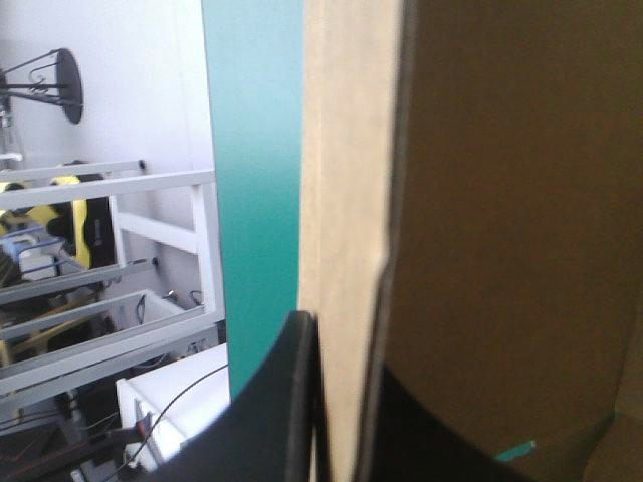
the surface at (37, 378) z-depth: 1.5 m
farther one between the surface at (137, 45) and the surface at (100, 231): the surface at (100, 231)
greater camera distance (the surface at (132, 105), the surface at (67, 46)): the surface at (67, 46)
